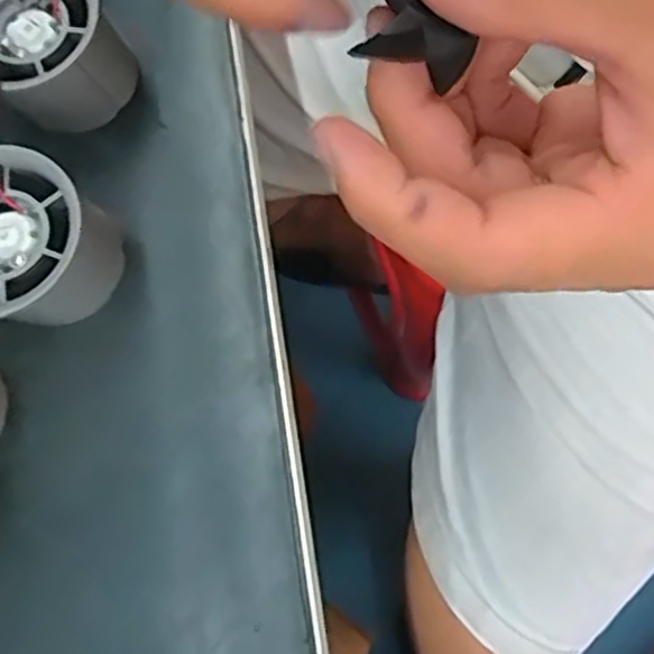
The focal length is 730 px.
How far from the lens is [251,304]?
0.966ft

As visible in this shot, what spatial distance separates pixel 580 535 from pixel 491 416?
3.17 inches

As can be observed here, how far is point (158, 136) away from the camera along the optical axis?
307 mm

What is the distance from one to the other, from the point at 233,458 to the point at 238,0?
0.590ft

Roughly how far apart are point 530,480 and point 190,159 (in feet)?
0.87

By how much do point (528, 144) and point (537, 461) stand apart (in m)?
0.28

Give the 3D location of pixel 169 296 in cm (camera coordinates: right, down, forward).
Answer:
(-6.0, -1.5, 30.1)

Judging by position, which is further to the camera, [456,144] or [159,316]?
[159,316]

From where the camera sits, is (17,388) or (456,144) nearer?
(456,144)

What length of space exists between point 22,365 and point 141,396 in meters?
0.05

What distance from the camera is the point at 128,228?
0.31 meters

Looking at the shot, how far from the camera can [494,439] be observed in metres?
0.45

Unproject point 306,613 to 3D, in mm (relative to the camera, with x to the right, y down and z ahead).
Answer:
(-5, 96, 282)

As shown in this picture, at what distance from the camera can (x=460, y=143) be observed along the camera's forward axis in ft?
0.53

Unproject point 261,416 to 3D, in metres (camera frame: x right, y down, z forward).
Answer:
(-0.022, 0.030, 0.290)

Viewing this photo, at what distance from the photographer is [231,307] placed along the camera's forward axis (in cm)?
29.6

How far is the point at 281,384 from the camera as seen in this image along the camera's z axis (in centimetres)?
29.1

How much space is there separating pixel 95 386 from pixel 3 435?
0.115 ft

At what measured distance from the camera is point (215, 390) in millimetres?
291

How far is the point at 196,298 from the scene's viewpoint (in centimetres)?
29.9
